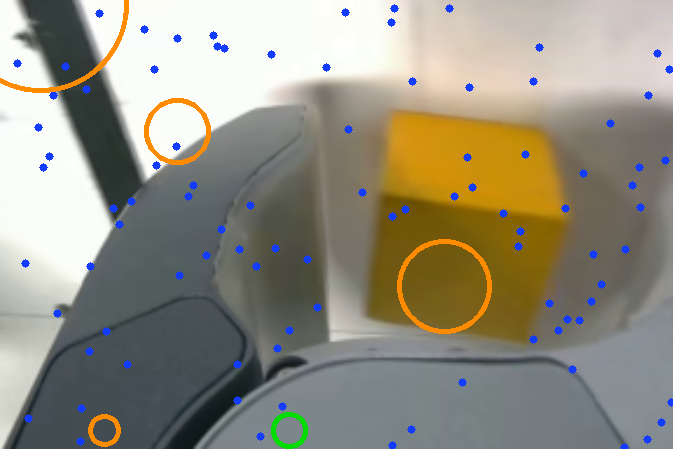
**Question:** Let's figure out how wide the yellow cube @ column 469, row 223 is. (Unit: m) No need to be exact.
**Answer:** roughly 0.04 m

